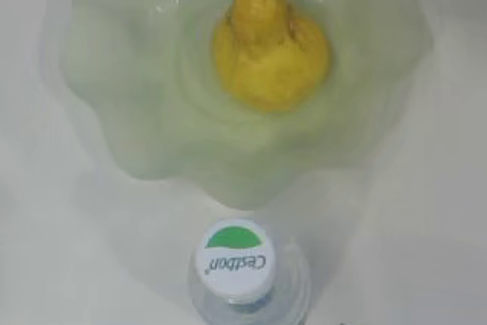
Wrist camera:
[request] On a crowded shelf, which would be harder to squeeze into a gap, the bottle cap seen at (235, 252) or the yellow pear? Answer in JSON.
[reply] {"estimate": "the yellow pear"}
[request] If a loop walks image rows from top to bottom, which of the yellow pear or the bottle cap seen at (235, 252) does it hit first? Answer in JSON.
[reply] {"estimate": "the yellow pear"}
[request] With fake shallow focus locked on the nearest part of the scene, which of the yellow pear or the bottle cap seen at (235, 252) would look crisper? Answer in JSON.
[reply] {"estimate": "the bottle cap"}
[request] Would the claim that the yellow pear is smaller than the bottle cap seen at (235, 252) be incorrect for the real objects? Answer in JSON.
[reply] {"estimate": "yes"}
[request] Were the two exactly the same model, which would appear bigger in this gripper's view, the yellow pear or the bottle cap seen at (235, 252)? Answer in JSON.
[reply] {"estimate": "the bottle cap"}
